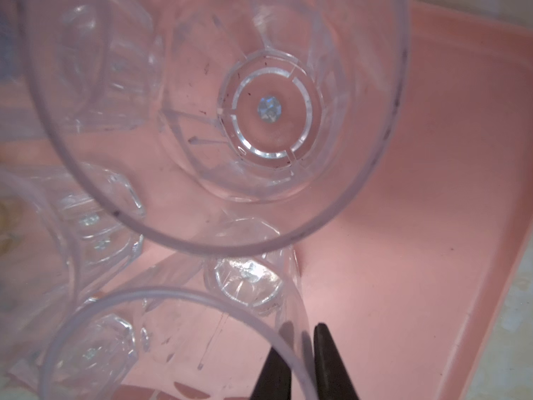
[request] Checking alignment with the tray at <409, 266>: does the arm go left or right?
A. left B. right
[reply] B
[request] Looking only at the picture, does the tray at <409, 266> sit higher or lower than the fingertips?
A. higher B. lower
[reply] A
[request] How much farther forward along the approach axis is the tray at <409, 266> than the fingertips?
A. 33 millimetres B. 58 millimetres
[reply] B
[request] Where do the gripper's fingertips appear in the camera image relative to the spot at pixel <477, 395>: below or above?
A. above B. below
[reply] A
